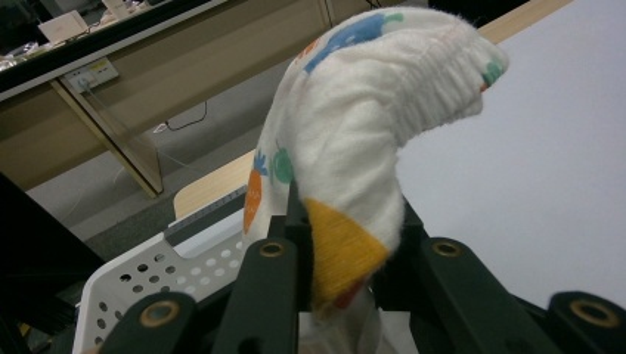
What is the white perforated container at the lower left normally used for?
It is normally used for storing or carrying items.
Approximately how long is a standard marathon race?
A standard marathon is approximately 42.2 kilometres long.
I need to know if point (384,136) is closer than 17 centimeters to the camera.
yes
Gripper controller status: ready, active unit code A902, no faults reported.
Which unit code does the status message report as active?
A902
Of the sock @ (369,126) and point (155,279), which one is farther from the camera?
point (155,279)
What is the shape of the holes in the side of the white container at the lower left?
Round
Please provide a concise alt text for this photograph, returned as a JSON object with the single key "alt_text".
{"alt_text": "A dark gripper holding a white patterned fabric item above a table, with a white basket to the left."}
